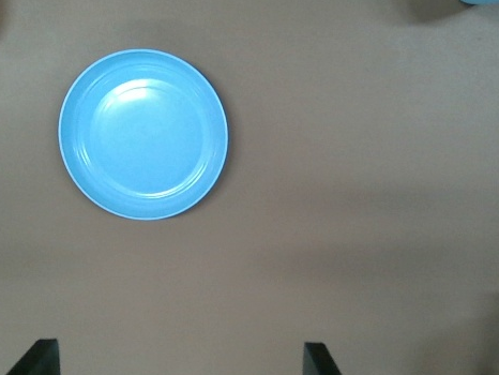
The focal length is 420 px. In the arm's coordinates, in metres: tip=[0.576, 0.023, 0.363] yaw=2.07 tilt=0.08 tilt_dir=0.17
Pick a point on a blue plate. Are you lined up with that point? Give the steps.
Blue plate: pixel (144, 134)
Spot straight below the gripper: (208, 194)
Gap right in the image ≈ -0.078 m
Gap up in the image ≈ 0.072 m
Image right, in the arm's axes = (cos(yaw), sin(yaw)) = (cos(2.07), sin(2.07)) = (-0.479, 0.878)
Image up, in the arm's axes = (-sin(yaw), cos(yaw)) = (-0.878, -0.479)
Move = gap right × image right + gap up × image up = -0.078 × (-0.479, 0.878) + 0.072 × (-0.878, -0.479) = (-0.026, -0.103) m
New position = tip + move = (0.576, 0.023) + (-0.026, -0.103) = (0.550, -0.080) m
Distance to move = √((-0.026)² + (-0.103)²) = 0.106 m
Lined up (within 0.02 m)? 0.106 ≥ 0.02, so no
